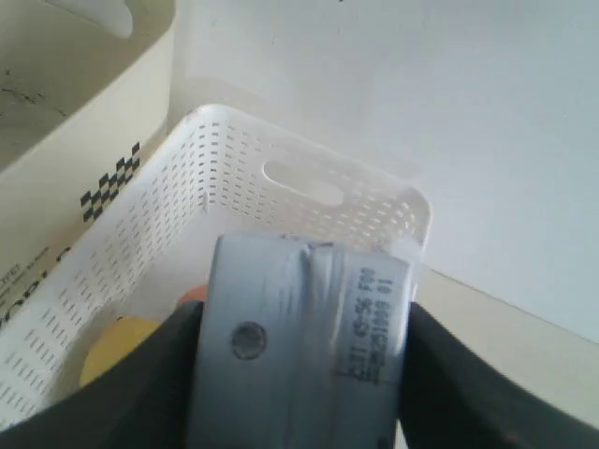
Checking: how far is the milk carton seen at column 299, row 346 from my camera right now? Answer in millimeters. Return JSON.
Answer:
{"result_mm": 95}
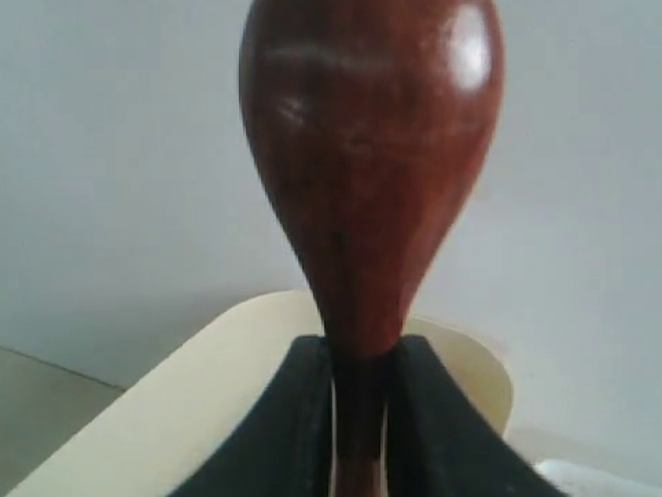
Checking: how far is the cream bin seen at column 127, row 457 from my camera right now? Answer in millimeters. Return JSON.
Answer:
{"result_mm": 360}
